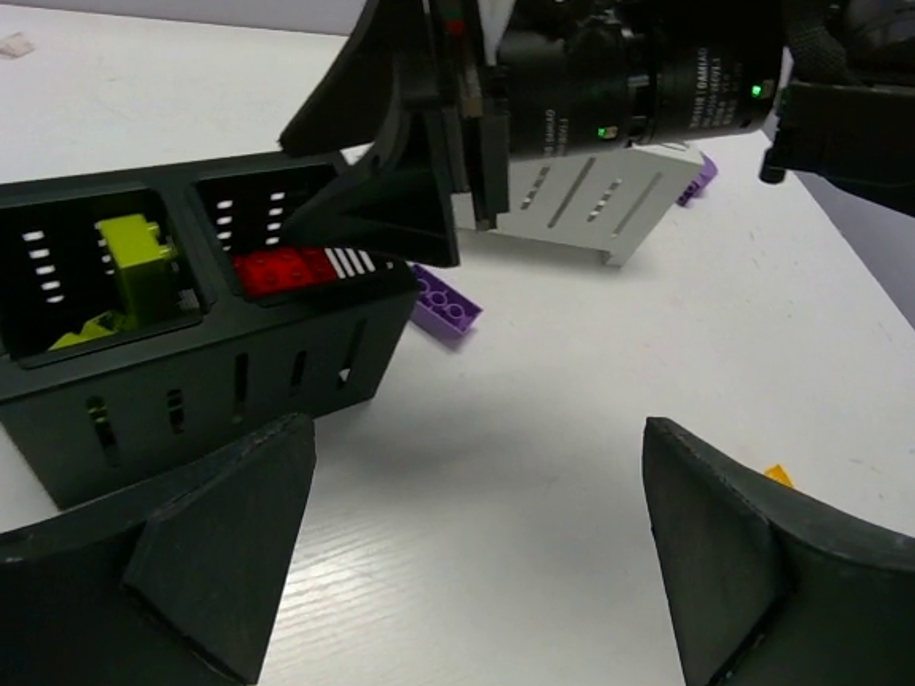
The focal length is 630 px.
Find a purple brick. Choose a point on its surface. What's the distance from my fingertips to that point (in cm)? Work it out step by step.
Where the fingertips would meet: pixel (474, 429), depth ≈ 14.9 cm
Purple brick: pixel (443, 312), depth ≈ 46.8 cm
Forward = object depth - fingertip depth = 46.8 - 14.9 = 31.9 cm
Right of the fingertips ≈ -3.5 cm
Down from the fingertips ≈ -5.2 cm
Total distance = √(forward² + right² + down²) = √(31.9² + (-3.5)² + (-5.2)²) = 32.5 cm
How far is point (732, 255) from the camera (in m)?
0.671
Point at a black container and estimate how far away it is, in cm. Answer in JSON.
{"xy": [107, 413], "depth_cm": 27.2}
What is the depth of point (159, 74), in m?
0.511
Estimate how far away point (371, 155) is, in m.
0.232
